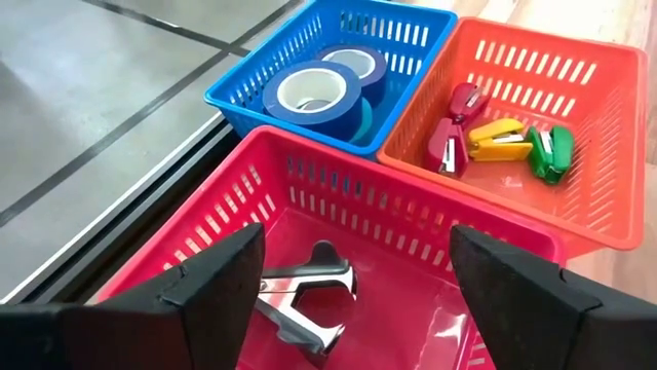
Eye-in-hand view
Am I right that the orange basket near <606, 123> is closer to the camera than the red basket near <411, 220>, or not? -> No.
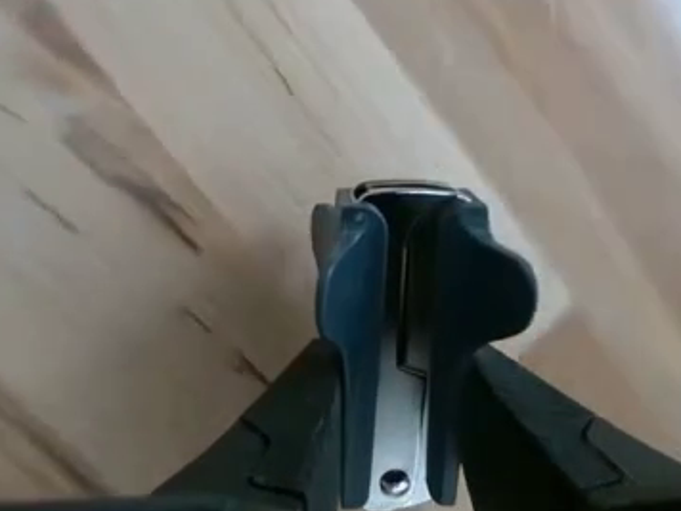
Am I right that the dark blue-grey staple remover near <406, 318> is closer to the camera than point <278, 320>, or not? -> Yes.
